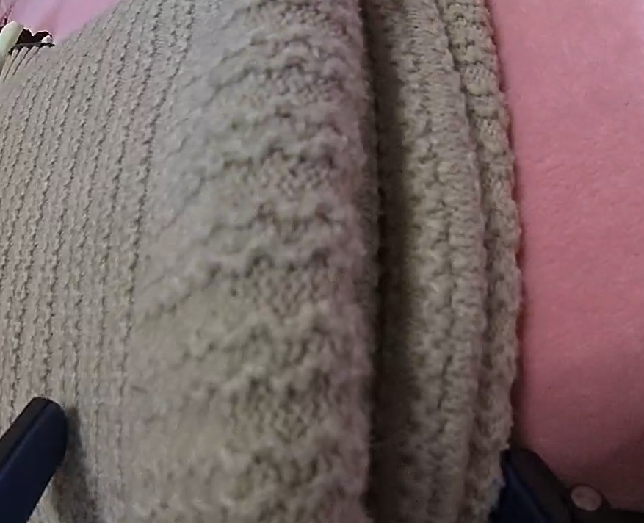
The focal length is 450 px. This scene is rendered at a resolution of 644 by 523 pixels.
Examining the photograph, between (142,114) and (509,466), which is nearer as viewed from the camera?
(509,466)

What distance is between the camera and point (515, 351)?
76mm

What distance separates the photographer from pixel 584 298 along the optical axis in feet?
0.233

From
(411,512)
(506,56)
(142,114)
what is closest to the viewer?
(411,512)

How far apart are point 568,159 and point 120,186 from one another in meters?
0.107

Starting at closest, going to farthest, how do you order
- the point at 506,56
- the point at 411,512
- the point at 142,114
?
the point at 411,512 < the point at 506,56 < the point at 142,114

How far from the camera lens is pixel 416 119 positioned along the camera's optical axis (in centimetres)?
8.6

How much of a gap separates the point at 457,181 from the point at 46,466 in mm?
111

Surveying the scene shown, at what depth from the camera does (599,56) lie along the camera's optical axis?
77 mm

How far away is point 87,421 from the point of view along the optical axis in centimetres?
9.7

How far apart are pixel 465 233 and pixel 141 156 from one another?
8.2 centimetres

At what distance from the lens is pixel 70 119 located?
133 millimetres

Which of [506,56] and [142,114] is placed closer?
[506,56]

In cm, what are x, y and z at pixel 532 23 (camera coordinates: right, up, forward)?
(5.2, 5.6, 8.8)

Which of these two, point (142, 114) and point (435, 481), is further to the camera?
point (142, 114)

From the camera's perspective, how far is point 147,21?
12.5 cm

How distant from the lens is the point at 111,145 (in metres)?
0.117

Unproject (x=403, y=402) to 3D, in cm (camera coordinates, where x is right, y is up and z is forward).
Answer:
(1.5, -2.4, 7.5)

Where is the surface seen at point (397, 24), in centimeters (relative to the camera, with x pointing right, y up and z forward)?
(1.9, 5.4, 9.3)

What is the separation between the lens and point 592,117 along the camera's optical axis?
7.6 cm

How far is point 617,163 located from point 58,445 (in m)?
0.141

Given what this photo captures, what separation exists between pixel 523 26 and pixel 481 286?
0.065 meters
